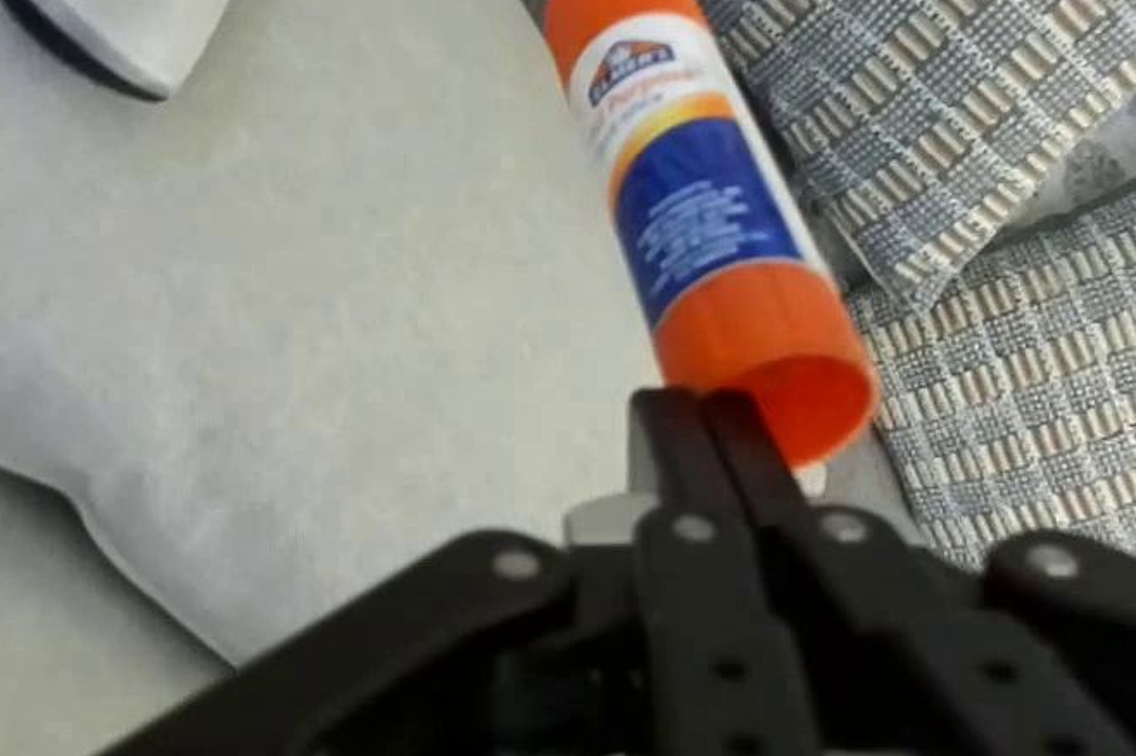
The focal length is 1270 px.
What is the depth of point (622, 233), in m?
0.198
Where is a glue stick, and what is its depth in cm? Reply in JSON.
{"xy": [746, 318], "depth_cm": 16.7}
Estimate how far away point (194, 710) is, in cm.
9.9
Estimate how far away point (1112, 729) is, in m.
0.091
